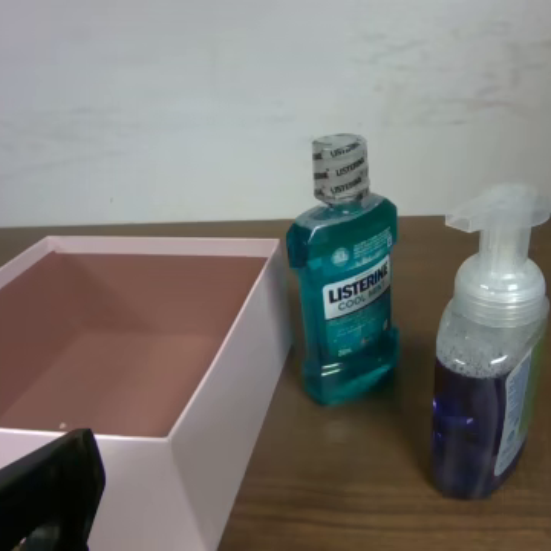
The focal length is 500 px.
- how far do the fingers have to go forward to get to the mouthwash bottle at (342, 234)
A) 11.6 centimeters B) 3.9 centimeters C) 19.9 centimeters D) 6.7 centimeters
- C
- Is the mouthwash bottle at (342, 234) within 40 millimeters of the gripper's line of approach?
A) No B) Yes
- B
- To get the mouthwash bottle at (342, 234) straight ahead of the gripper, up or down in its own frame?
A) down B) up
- A
